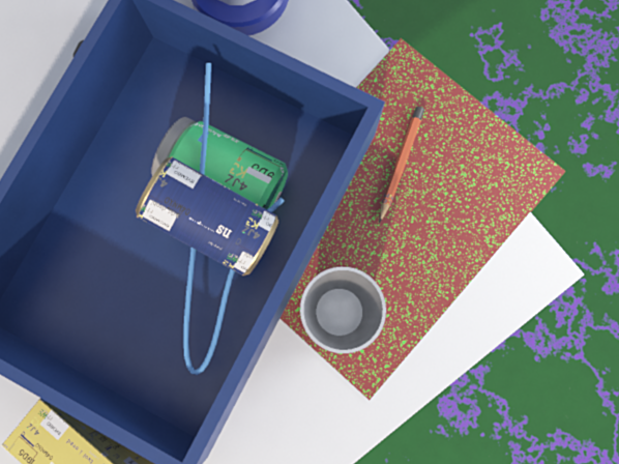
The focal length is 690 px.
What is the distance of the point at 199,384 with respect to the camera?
757 mm

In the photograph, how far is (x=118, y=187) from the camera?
2.581 ft

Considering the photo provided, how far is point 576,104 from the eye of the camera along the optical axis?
4.959ft

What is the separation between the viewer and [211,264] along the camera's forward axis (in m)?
0.77

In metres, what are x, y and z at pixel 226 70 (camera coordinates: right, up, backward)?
(-0.097, 0.187, -0.797)

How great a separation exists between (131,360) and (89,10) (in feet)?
1.38

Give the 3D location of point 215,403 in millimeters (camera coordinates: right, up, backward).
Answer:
(-86, -157, -640)

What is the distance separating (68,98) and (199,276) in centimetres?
23.5

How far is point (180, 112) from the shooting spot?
0.80m

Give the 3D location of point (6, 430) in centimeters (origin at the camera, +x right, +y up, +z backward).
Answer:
(-33.0, -21.6, -75.6)

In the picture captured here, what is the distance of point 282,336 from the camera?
0.77 meters

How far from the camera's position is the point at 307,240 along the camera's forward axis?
2.162 ft

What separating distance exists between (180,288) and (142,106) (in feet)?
0.71

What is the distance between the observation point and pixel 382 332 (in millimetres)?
766

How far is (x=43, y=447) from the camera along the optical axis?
2.163 feet
